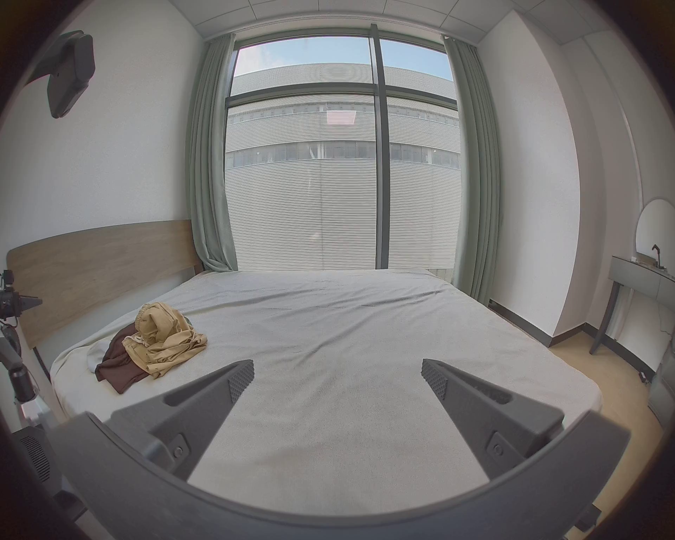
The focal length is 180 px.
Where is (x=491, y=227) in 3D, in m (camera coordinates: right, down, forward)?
(1.376, -0.380, 1.293)

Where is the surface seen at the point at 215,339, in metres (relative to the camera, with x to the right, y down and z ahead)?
(-0.444, 0.253, 0.567)

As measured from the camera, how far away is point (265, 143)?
4.403 feet

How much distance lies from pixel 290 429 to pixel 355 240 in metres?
1.438

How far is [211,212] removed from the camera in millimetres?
1290

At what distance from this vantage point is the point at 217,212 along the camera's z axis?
4.237ft

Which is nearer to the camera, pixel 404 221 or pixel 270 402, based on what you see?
pixel 270 402

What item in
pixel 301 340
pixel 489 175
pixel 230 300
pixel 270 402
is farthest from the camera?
pixel 489 175

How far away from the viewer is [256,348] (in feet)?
1.757

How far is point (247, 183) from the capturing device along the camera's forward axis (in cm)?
141.2

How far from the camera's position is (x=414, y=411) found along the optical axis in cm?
31.2

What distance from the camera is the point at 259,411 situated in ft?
1.070

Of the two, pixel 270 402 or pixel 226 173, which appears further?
pixel 226 173

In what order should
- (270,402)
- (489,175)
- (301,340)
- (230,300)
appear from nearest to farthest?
(270,402) → (301,340) → (230,300) → (489,175)

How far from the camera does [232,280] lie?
1234mm

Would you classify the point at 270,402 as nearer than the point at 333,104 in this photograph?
Yes

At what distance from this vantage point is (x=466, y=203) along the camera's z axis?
1.289m

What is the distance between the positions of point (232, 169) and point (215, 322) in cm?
138.8

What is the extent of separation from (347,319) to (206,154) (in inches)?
65.78

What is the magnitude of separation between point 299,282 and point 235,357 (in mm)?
732

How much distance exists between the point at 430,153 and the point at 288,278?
1.589m

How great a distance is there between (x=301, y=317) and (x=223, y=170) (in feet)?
4.795

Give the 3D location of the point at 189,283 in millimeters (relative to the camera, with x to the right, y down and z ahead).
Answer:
(-1096, 98, 1126)
